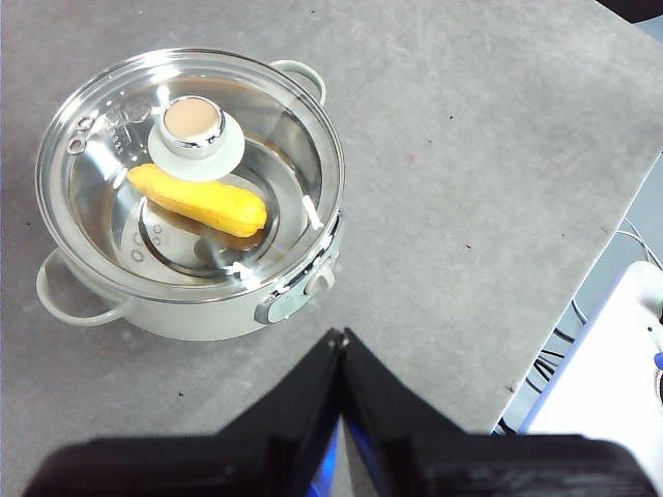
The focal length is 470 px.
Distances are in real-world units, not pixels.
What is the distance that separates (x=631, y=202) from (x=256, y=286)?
0.51 m

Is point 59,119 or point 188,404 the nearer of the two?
point 59,119

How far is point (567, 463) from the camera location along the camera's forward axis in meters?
0.05

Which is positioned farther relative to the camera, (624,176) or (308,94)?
(624,176)

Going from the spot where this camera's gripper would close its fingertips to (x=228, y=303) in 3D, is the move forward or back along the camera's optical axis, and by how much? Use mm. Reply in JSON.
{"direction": "forward", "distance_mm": 224}

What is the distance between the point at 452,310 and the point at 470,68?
1.149 ft

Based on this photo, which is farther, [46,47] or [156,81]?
[46,47]

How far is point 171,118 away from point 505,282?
38.8 centimetres

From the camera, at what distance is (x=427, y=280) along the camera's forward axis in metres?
0.52

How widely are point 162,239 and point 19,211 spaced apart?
175mm

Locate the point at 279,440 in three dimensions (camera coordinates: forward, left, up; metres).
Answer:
(0.062, 0.008, -0.025)

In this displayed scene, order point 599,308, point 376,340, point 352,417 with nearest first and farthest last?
1. point 352,417
2. point 376,340
3. point 599,308

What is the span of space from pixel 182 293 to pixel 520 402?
1.294ft

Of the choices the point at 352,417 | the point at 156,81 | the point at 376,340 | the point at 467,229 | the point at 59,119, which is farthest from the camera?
the point at 467,229

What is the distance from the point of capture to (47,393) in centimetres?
43.1

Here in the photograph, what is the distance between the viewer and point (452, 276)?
52.9cm

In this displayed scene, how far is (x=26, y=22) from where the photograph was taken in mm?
579

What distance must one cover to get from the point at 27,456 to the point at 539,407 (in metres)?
0.51

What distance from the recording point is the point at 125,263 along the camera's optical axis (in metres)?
0.41

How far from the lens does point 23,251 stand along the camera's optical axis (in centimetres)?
47.8

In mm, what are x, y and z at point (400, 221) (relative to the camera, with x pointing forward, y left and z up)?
(547, -71, 33)

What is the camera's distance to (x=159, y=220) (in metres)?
0.46

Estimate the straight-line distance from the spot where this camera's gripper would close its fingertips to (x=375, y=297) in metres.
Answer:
0.38

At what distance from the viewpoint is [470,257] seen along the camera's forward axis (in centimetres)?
54.2

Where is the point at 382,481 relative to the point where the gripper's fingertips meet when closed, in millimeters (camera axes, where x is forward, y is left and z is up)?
(-59, -7, -9)

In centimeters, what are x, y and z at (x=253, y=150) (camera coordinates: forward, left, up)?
(48.5, 8.8, 10.2)

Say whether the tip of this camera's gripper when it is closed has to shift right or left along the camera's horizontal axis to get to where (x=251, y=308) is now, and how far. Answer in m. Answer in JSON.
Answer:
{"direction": "left", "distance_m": 0.071}
